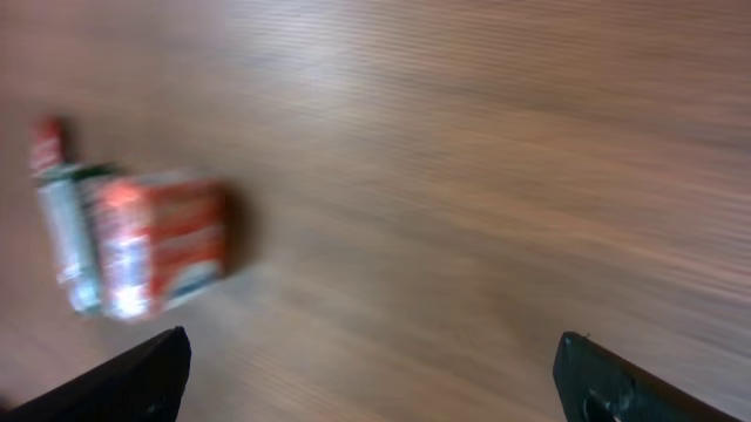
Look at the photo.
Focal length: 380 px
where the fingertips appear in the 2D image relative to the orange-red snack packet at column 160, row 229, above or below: Below.
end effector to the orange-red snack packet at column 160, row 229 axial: 9.5 centimeters.
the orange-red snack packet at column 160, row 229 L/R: Left.
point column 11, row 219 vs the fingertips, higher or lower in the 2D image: Higher.
